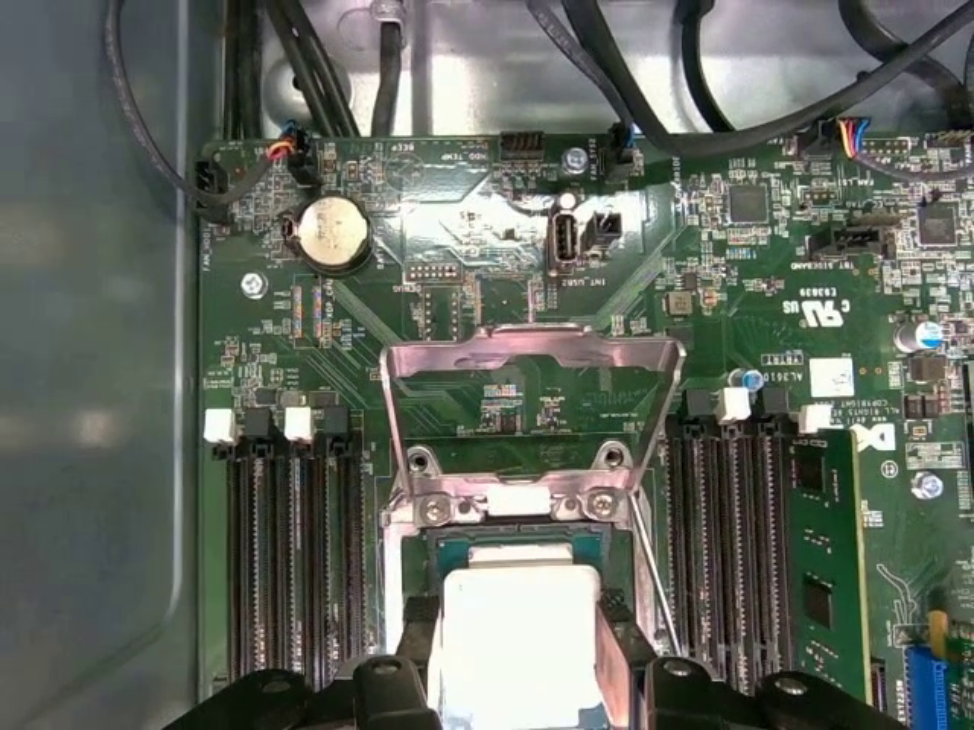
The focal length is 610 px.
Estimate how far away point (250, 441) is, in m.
0.16
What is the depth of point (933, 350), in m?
0.18
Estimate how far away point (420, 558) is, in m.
0.17
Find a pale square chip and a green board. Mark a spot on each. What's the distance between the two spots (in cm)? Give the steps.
Pale square chip: pixel (830, 373), depth ≈ 17.7 cm
Green board: pixel (716, 231), depth ≈ 18.0 cm
Difference across the image ≈ 5.4 cm
Depth difference = 18.0 − 17.7 = 0.3 cm
Total distance = √(difference across the image² + depth difference²) = √(5.4² + 0.3²) = 5.4 cm
